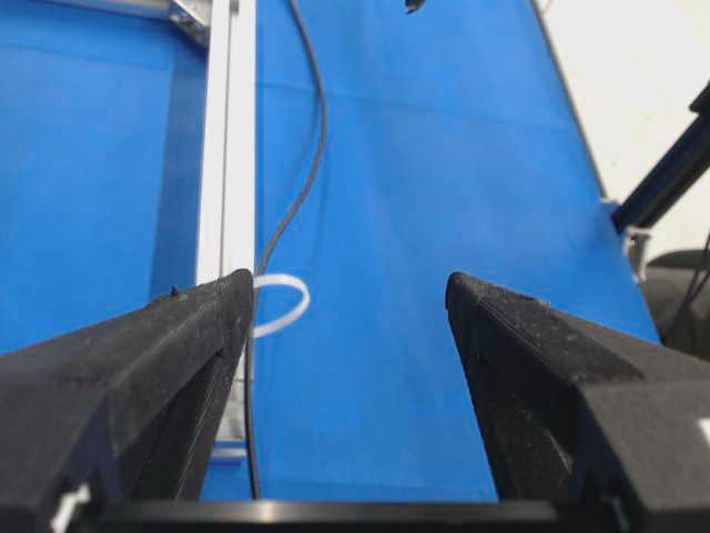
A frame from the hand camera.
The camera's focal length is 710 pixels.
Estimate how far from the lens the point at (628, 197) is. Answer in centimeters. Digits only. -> 51.0
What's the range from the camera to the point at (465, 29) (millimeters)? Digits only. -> 617
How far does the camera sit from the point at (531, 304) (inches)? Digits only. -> 4.8
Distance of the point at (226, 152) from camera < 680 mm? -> yes
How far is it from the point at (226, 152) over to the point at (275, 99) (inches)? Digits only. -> 3.9
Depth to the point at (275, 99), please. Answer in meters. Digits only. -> 0.496
